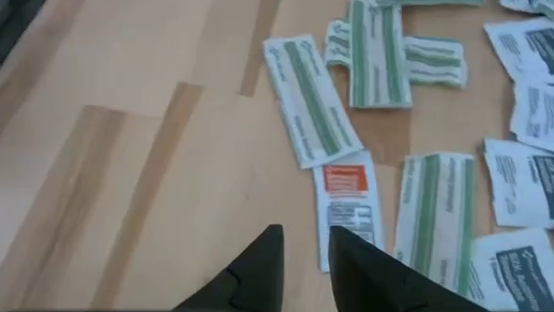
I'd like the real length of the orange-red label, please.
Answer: 2.2 cm
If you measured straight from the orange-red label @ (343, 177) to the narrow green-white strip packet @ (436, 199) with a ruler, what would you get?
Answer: 4.8 cm
